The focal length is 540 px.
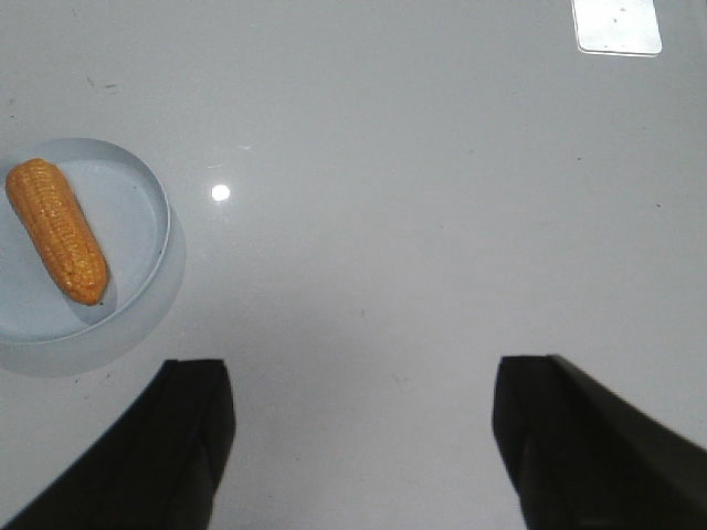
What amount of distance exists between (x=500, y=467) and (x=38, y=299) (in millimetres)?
379

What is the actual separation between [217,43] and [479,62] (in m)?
0.264

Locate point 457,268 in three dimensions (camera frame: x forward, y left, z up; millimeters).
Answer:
(455, -90, -14)

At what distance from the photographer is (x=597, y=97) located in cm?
52.9

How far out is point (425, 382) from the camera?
418 mm

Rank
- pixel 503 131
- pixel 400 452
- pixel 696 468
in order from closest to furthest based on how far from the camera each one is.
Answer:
pixel 696 468 < pixel 400 452 < pixel 503 131

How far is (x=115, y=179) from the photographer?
0.485m

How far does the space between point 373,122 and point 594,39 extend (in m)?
0.249

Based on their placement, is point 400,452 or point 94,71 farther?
point 94,71

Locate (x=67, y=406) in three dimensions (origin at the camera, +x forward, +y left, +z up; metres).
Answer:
(0.407, 0.209, -0.115)

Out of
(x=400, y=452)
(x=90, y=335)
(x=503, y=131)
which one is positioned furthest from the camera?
(x=503, y=131)

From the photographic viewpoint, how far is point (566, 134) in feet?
1.676

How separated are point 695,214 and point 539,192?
0.442ft

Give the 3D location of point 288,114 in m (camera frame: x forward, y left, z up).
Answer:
(0.516, 0.058, 0.131)

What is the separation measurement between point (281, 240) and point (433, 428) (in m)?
0.195

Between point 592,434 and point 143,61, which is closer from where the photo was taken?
point 592,434

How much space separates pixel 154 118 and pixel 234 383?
26.3cm

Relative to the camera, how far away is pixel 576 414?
0.093 m

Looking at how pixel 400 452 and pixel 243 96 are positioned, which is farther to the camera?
pixel 243 96

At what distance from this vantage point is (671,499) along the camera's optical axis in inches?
2.75

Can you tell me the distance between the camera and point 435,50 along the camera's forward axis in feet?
1.806

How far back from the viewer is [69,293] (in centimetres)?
41.4

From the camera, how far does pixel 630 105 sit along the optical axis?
52.6cm
